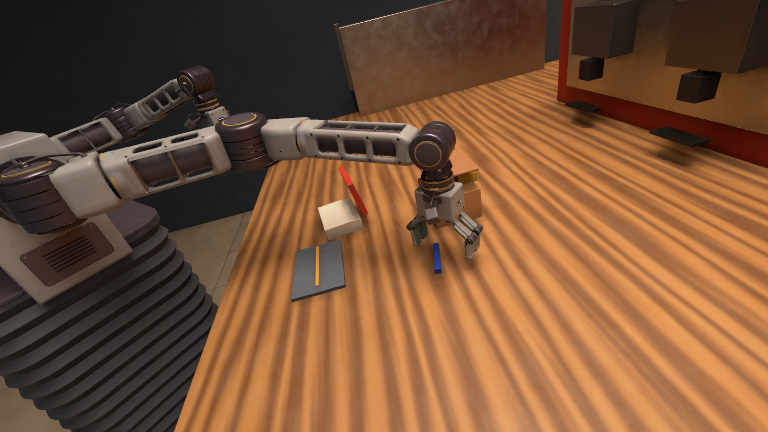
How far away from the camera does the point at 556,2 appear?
284.5cm

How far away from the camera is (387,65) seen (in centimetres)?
180.3

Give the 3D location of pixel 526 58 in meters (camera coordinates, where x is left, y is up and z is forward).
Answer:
(-0.805, 0.890, 1.904)

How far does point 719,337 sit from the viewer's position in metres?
0.474

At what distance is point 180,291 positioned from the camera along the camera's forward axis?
0.919 metres

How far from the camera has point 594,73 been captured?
3.533ft

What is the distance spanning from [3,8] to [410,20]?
2818mm

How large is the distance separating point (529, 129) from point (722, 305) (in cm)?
86.1

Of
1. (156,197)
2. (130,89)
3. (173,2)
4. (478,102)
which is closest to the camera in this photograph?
(478,102)

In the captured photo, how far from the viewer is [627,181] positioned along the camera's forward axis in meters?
0.836

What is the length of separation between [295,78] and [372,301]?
260.0 centimetres

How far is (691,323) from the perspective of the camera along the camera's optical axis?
0.499m

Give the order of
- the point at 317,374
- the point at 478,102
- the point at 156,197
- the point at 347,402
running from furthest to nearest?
the point at 156,197
the point at 478,102
the point at 317,374
the point at 347,402

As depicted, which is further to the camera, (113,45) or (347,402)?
(113,45)

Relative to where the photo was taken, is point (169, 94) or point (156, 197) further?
point (156, 197)

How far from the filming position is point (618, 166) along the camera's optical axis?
2.961 ft

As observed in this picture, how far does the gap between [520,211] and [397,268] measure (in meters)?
0.340

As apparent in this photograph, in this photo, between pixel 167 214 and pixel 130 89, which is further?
pixel 167 214

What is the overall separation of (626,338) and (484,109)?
4.106ft

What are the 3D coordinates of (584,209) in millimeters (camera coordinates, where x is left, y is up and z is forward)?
(-463, 15, 779)

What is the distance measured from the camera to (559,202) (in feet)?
2.698

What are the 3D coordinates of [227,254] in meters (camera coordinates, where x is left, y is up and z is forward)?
(1.258, -0.310, 2.710)

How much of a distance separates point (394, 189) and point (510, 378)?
0.678 metres
